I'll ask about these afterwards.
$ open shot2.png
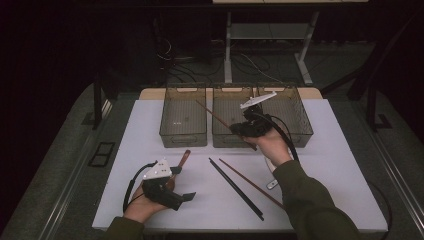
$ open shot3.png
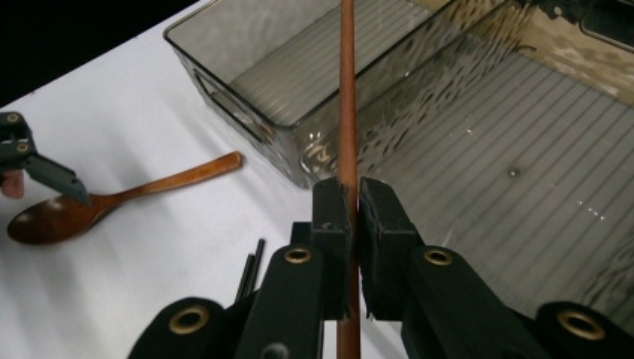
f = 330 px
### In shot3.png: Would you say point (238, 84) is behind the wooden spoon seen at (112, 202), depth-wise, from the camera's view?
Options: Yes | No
Yes

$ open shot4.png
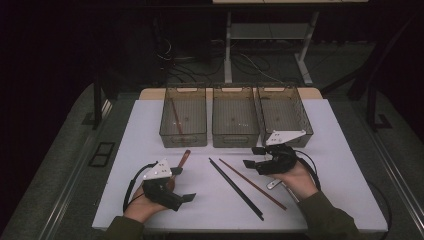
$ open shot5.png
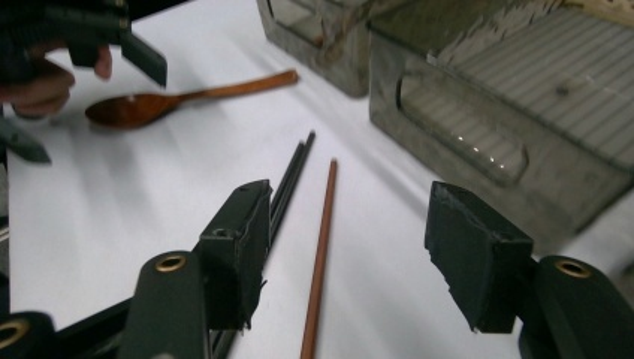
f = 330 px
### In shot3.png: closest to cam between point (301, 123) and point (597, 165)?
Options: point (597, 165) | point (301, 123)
point (301, 123)

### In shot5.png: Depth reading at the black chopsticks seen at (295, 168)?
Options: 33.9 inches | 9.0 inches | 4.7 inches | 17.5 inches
9.0 inches

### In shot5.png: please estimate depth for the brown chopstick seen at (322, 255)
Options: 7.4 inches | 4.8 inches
7.4 inches

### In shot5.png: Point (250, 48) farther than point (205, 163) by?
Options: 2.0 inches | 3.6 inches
3.6 inches

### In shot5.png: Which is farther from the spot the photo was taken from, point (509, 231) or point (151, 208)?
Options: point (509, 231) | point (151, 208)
point (151, 208)

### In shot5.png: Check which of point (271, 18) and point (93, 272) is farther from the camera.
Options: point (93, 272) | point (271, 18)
point (271, 18)

